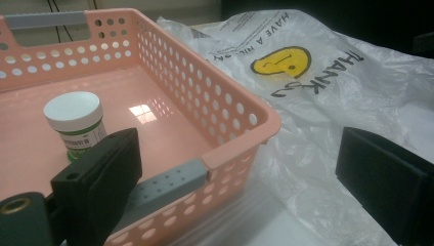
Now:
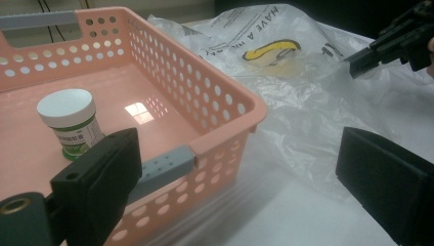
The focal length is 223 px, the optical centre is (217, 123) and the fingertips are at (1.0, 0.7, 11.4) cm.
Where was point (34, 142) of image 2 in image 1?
[38, 144]
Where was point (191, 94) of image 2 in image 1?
[200, 100]
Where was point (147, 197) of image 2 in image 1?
[156, 211]
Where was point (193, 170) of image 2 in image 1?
[205, 184]
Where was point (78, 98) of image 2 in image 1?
[85, 102]
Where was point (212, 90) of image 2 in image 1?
[222, 98]
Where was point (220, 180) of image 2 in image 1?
[228, 191]
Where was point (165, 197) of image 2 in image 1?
[172, 209]
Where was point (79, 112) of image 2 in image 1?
[86, 116]
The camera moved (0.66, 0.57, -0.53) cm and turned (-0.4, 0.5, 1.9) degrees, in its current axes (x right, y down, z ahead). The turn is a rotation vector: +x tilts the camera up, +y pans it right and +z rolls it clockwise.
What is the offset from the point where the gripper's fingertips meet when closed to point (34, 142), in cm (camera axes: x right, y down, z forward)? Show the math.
Match in image 1: (38, 144)
Lens distortion: small
Corrected for the turn = (38, 144) rotated by (0.4, -0.5, -1.9) degrees = (36, 149)
Shift in y = 149 − 142 = 7 px, too small to triangulate
Depth by eye ≈ 22.2 cm
Right of the camera ≈ -18.4 cm
Down from the camera ≈ 2.0 cm
Offset = (right, down, depth) − fingertips = (-18.4, 2.0, 22.2) − (1.0, 0.7, 11.4) = (-19.4, 1.3, 10.8) cm
Between the fingers? no
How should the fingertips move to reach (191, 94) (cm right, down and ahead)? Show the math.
Match in image 1: (200, 100)
Lens distortion: small
Corrected for the turn = (200, 100) rotated by (0.4, -0.5, -1.9) degrees = (197, 99)
Shift in x = 197 − 191 = 6 px, too small to triangulate
Depth by eye ≈ 22.6 cm
Right of the camera = (x − centre x) × depth ÷ focal length = (191 − 217) × 22.6 ÷ 223 = -2.6 cm
Down from the camera = (y − centre y) × depth ÷ focal length = (94 − 123) × 22.6 ÷ 223 = -2.9 cm
Offset = (right, down, depth) − fingertips = (-2.6, -2.9, 22.6) − (1.0, 0.7, 11.4) = (-3.6, -3.6, 11.2) cm
Between the fingers? no
